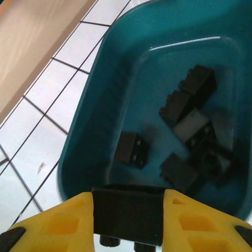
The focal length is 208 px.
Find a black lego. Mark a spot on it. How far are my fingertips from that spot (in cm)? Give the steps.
Where the fingertips would meet: pixel (127, 204), depth ≈ 9.3 cm
Black lego: pixel (128, 216), depth ≈ 8.5 cm
Ahead = object depth - fingertip depth = 8.5 - 9.3 = -0.8 cm
Right of the fingertips ≈ 0.0 cm
Down from the fingertips ≈ 0.2 cm
Distance = √(ahead² + right² + down²) = √((-0.8)² + 0.0² + 0.2²) = 0.8 cm
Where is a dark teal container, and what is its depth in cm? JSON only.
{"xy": [112, 121], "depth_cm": 25.9}
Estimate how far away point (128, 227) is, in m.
0.085
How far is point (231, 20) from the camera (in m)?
0.216
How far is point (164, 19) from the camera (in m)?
0.249
